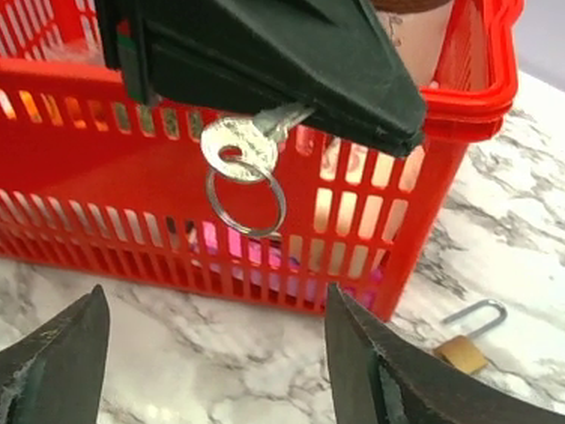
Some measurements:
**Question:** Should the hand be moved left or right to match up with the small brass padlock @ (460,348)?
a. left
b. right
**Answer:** b

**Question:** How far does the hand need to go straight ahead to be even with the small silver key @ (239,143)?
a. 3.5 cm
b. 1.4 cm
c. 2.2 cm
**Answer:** a

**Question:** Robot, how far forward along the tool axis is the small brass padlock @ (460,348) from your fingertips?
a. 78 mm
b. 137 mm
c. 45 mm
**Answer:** b

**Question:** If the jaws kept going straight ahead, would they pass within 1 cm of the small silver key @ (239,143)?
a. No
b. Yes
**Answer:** a

